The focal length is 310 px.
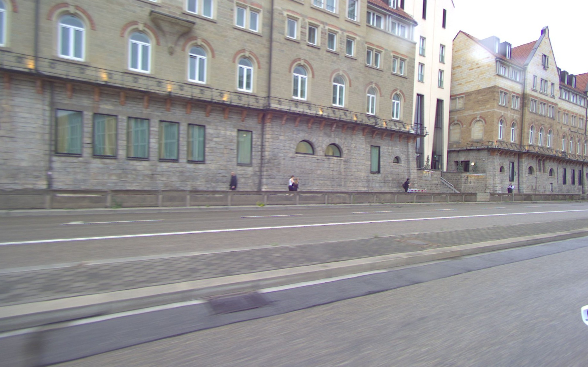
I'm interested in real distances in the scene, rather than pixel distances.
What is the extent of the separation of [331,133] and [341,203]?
255 inches

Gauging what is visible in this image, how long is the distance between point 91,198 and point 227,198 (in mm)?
6093

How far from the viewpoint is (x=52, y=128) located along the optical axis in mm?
15828

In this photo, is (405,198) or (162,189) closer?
(162,189)

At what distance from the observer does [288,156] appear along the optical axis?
22218 millimetres

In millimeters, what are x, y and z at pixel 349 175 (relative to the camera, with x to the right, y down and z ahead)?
(4479, -640, 25091)

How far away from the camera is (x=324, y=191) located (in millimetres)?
19932

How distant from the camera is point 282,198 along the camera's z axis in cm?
1838

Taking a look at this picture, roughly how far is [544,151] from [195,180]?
47.6m

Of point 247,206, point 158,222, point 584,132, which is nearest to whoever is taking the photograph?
point 158,222

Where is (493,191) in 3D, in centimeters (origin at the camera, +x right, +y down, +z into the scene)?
(2345, 88, 3680)

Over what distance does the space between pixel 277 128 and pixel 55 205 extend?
13339 mm

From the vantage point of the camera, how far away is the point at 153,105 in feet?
59.9

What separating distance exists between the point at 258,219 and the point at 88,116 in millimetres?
12029

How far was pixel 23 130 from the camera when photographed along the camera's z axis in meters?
15.1

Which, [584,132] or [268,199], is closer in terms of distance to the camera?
[268,199]

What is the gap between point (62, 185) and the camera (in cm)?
1592

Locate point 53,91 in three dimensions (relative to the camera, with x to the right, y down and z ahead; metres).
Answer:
(-12.15, -4.45, 15.83)

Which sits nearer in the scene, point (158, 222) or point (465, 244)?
point (465, 244)

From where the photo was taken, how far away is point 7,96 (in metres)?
14.9

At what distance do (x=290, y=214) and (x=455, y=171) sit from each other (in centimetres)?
2902

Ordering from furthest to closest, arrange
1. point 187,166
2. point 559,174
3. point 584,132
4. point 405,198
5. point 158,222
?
point 584,132 > point 559,174 > point 405,198 > point 187,166 > point 158,222

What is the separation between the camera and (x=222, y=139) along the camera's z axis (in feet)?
66.8
